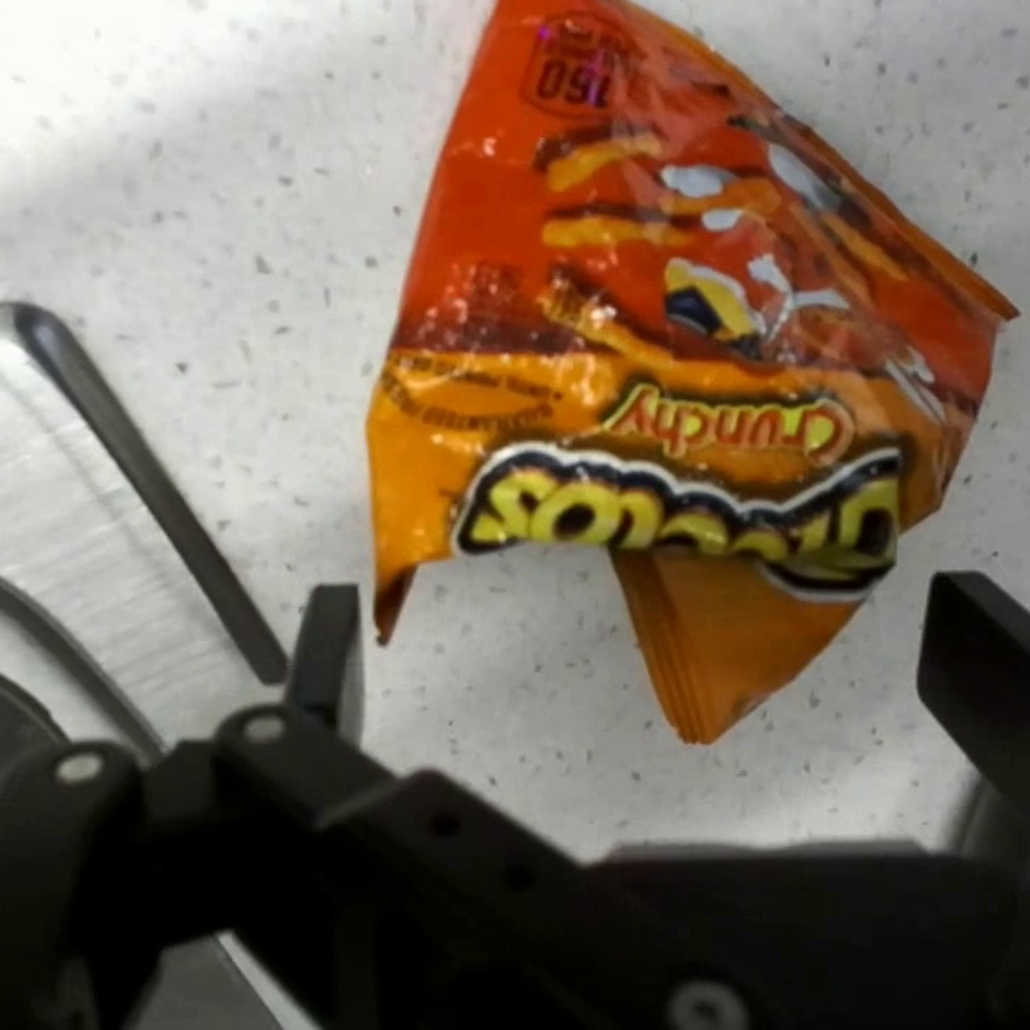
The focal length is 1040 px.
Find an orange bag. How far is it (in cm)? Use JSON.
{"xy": [688, 362], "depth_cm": 15.2}
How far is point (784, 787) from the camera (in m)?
0.269
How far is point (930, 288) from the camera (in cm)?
18.3
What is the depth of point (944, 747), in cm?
27.5
